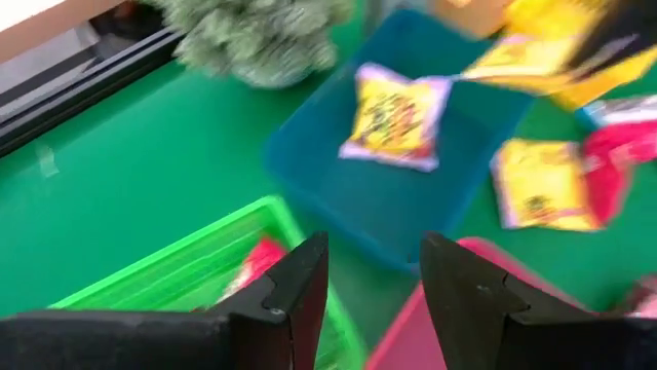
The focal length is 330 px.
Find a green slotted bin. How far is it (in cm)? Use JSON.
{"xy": [179, 281], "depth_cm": 21.9}
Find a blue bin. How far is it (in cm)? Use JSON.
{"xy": [384, 201], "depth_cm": 26.9}
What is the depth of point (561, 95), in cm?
30.4
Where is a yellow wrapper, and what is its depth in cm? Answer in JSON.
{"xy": [537, 165], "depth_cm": 27.4}
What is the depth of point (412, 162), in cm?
27.6
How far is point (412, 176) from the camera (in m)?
0.279
